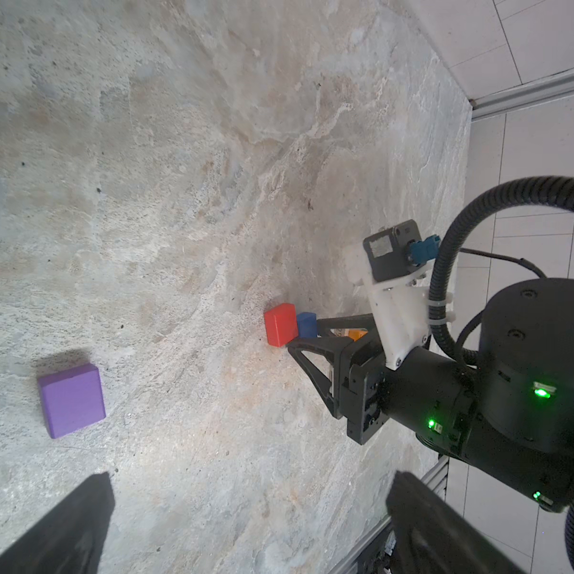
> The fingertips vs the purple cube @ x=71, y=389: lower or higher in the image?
Lower.
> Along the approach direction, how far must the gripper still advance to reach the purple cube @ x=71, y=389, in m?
0.081 m.
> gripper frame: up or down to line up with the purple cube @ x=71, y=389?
Down.
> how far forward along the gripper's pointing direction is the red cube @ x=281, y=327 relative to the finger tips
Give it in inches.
7.6 in.
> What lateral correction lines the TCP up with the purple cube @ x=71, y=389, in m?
Left by 0.098 m.
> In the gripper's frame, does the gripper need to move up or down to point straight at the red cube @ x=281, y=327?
Down.
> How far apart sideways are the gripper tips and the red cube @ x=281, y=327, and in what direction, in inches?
Right by 1.2 in.
